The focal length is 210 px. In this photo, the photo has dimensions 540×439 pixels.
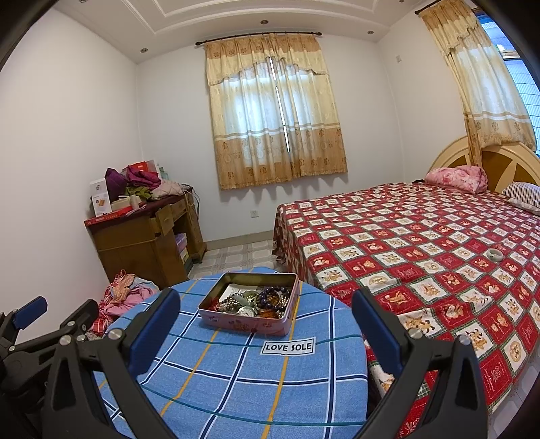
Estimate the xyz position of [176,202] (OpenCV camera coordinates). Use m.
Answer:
(-0.780, -0.250, 1.725)

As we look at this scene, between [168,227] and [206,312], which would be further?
[168,227]

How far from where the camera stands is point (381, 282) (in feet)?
1.41

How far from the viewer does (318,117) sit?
206.3 centimetres

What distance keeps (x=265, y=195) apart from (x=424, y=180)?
1.97 metres

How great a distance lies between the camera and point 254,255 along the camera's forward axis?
84.96 inches

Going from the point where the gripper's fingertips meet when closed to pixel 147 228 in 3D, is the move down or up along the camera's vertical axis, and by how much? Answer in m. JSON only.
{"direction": "up", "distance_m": 0.049}

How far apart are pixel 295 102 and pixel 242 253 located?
5.977 feet

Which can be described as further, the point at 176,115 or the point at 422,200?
the point at 176,115

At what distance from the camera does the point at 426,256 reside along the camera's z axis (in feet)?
1.61

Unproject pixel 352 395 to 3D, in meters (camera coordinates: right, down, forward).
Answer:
(0.123, 0.228, 0.198)

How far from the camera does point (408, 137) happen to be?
201.1 centimetres

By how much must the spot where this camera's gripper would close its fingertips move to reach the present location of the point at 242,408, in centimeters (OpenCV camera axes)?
(-3.1, 22.2, 8.8)

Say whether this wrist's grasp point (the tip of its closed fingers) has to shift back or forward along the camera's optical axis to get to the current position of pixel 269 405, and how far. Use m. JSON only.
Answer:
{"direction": "forward", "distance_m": 0.088}

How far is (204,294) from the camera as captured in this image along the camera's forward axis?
53.2 centimetres

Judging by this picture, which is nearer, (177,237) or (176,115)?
(177,237)

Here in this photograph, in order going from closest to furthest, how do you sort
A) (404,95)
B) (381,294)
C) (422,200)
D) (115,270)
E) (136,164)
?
(381,294), (422,200), (115,270), (136,164), (404,95)

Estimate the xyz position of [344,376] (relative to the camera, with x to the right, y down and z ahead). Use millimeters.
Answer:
(119, 215, 232)

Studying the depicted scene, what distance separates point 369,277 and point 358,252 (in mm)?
153

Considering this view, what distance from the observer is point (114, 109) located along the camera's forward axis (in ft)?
4.70

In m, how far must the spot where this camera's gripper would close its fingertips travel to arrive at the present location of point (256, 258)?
1.97

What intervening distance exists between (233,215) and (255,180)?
0.49m

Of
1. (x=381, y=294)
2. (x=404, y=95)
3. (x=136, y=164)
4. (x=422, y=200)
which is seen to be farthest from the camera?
(x=404, y=95)

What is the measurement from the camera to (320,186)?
7.776 ft

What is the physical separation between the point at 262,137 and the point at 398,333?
2.30 meters

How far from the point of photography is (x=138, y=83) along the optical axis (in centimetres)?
176.8

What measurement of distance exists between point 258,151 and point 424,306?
7.026 ft
